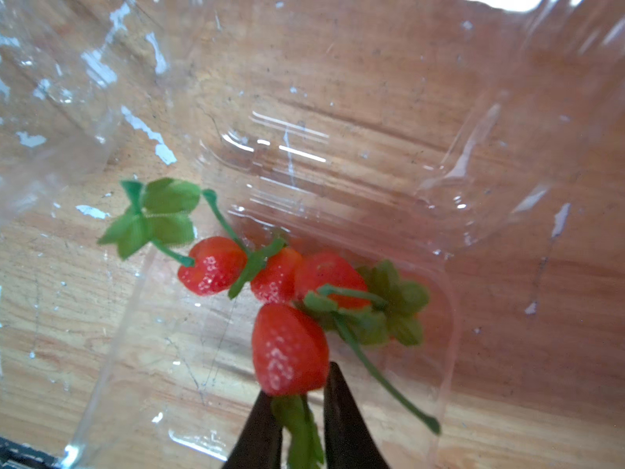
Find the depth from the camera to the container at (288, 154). 10.6 cm
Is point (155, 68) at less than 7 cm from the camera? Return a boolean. false
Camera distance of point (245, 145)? 10.7 cm
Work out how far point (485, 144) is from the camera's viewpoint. 9.9 cm
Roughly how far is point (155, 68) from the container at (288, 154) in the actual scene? 6.3 cm
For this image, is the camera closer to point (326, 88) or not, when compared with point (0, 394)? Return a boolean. true
